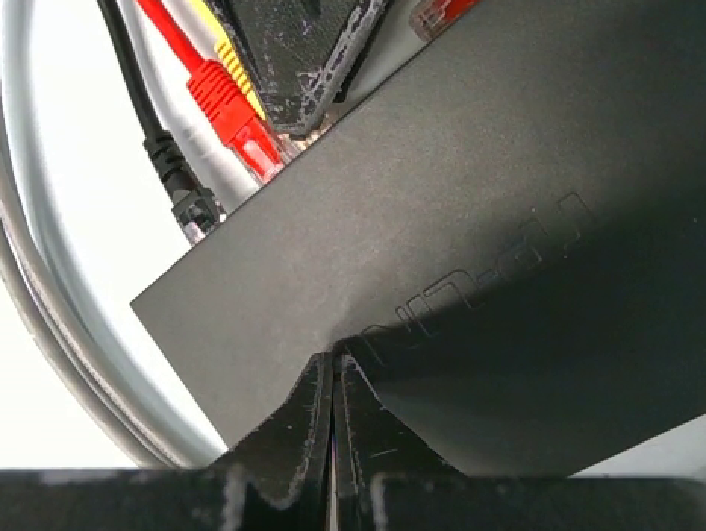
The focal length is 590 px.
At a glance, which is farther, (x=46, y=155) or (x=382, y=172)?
(x=46, y=155)

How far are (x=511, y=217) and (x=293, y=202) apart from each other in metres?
0.05

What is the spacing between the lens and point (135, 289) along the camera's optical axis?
0.640 ft

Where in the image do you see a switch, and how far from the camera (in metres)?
(527, 160), 0.127 metres

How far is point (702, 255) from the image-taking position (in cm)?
11.9

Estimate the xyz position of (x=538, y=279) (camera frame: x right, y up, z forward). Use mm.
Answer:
(40, -3, 130)

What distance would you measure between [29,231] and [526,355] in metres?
0.16

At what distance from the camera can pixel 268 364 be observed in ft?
0.51

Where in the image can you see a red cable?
(158, 8)

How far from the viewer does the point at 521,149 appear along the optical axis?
127 millimetres

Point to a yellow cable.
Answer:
(228, 65)

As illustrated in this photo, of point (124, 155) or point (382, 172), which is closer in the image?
point (382, 172)

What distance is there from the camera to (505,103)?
0.417ft

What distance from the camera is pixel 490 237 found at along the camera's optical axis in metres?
0.13

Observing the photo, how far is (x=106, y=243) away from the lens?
19.6 cm

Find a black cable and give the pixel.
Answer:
[128,61]

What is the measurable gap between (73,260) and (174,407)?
0.06m

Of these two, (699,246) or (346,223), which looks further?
(346,223)

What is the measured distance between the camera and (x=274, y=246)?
5.86 inches

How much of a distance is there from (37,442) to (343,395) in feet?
0.55

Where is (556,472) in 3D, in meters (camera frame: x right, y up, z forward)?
(0.047, -0.047, 0.134)

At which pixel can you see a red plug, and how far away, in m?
[238,122], 0.156 m
